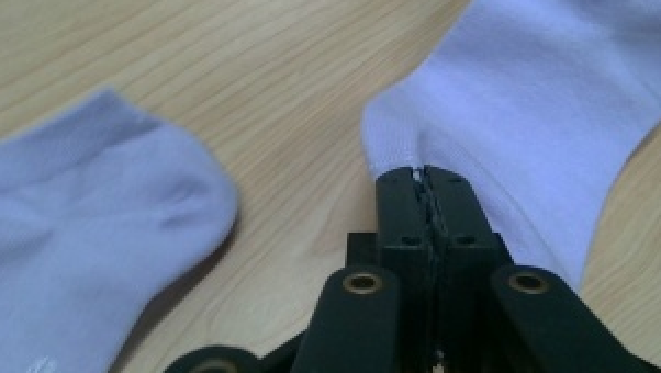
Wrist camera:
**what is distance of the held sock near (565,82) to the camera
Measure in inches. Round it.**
about 7 inches

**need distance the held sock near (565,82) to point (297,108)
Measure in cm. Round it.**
about 10 centimeters

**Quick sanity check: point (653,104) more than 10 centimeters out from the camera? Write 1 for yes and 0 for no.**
1

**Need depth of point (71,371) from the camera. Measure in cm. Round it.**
about 14 centimeters

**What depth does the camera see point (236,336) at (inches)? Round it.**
about 6 inches

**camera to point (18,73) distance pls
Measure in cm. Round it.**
about 19 centimeters

